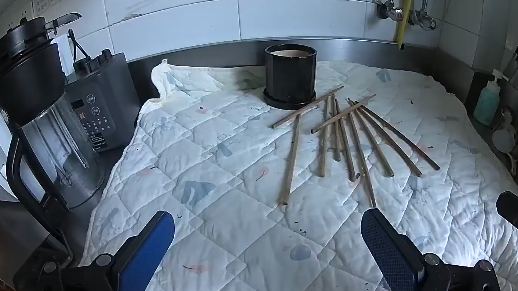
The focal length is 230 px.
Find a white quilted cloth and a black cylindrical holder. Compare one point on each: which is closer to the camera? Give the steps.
White quilted cloth: at (255, 282), depth ≈ 19.8 cm
Black cylindrical holder: at (289, 65), depth ≈ 39.7 cm
Depths: 19.8 < 39.7
Answer: white quilted cloth
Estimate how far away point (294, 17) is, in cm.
48.2
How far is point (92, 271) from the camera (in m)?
0.053
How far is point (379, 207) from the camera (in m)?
0.257
